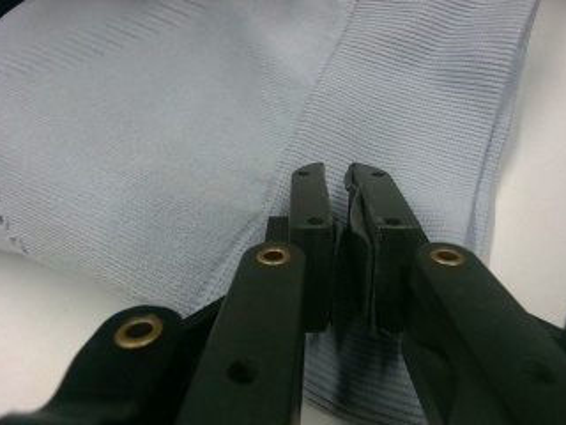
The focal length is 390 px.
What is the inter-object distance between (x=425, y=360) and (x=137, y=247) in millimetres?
76

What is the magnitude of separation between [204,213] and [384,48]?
8.1 cm

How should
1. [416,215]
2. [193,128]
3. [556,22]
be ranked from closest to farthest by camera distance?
[416,215] → [193,128] → [556,22]

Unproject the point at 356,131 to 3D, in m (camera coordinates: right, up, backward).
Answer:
(0.023, 0.025, -0.117)

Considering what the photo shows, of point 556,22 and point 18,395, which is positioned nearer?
point 18,395

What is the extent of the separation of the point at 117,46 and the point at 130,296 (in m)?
0.082

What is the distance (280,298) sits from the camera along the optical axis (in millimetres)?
64

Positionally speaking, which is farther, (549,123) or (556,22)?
(556,22)

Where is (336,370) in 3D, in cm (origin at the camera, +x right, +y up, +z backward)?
(1.2, -3.6, -8.6)

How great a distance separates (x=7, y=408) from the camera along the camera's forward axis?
0.109 metres

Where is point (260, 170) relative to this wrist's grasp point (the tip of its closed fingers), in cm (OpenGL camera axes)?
(-1.9, 0.8, -0.8)

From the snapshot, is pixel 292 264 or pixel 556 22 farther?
pixel 556 22

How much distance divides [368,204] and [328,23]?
8.1 cm

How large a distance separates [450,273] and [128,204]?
8.3 cm

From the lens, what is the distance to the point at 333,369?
0.282ft

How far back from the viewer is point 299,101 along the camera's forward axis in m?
0.125

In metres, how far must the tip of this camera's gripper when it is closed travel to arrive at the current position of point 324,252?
0.030

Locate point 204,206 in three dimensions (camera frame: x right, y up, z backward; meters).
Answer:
(-0.022, 0.002, -0.108)

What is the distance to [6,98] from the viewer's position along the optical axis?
0.117m

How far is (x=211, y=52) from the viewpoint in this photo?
132 mm

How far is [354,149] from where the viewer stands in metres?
0.114

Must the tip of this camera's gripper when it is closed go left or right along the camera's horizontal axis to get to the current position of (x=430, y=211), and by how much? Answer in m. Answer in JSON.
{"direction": "right", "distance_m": 0.027}

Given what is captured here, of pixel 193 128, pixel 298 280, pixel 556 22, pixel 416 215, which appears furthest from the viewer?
pixel 556 22

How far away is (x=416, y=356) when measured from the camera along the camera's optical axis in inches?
2.83

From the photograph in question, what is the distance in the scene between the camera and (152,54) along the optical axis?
13.0 centimetres

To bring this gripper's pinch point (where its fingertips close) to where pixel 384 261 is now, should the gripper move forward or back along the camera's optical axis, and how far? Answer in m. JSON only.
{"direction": "back", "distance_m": 0.029}

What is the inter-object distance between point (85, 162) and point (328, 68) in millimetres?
80
